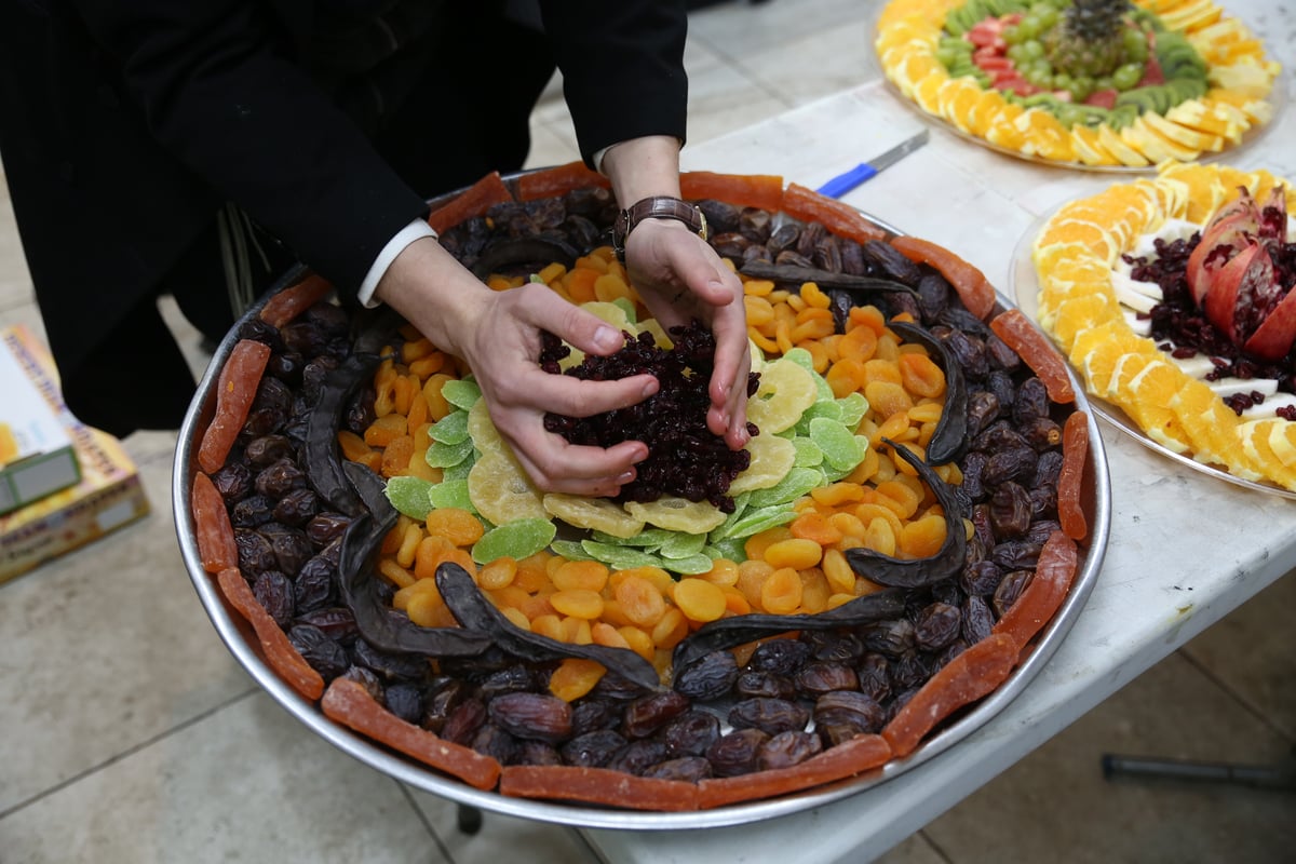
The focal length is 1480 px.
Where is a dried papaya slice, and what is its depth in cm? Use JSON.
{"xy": [597, 786], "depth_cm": 83.8}
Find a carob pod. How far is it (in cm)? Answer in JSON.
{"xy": [783, 624], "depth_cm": 91.2}
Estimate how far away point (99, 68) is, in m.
1.017
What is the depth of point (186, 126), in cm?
96.1
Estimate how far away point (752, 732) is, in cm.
88.2
